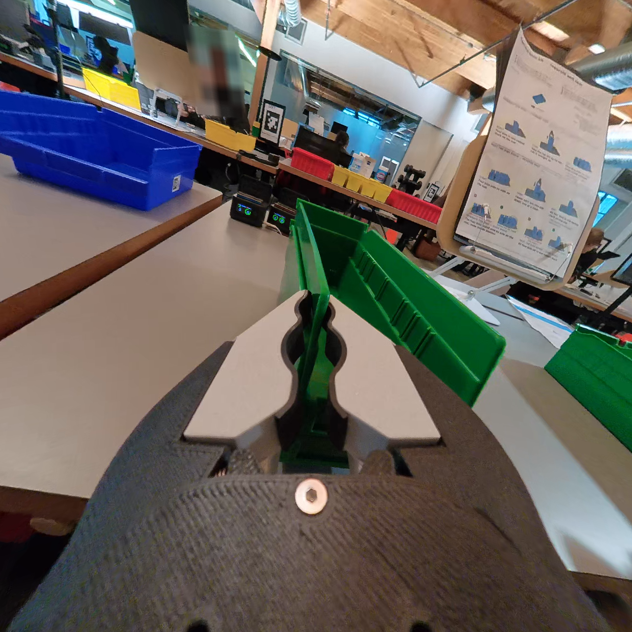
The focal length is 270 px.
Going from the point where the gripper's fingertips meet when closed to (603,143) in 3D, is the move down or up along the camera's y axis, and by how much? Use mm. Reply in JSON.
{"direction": "up", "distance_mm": 363}

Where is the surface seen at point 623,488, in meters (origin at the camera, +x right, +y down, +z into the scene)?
(0.362, 0.204, 0.312)

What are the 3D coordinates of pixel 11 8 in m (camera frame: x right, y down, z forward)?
(-2.109, -2.127, 1.834)

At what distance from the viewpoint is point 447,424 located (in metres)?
0.07

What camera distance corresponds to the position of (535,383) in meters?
0.46

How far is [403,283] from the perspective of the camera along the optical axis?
0.24 meters

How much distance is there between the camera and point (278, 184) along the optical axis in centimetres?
219.1

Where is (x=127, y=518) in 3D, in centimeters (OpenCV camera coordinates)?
(-3.6, 3.8, 5.0)

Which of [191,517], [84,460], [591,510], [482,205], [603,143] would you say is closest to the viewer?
[191,517]

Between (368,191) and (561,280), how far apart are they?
4.764 ft

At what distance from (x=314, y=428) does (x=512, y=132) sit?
69.6cm

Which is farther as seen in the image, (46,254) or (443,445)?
(46,254)

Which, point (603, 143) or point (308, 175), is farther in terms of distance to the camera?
point (308, 175)

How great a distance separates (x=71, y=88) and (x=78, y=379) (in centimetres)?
211.1

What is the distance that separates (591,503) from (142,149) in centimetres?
97.9

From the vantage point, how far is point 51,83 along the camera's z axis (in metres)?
1.50

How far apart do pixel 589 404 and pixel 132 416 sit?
0.65 m

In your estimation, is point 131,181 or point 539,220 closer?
point 131,181

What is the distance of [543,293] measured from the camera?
2448mm

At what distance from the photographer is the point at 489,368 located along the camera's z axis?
14.7cm

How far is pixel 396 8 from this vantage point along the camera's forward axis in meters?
4.71

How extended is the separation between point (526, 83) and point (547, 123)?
91mm

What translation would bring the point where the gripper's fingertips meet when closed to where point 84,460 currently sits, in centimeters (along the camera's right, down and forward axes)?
(-13.8, 10.1, 0.6)

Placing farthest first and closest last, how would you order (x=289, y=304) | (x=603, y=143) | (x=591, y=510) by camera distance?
(x=603, y=143) > (x=591, y=510) > (x=289, y=304)

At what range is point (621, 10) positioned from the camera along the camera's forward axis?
3110 millimetres

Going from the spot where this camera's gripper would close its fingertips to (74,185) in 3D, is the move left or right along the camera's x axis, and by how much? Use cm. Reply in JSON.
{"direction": "left", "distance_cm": 38.4}

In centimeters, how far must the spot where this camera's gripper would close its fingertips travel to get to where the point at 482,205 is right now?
54.6
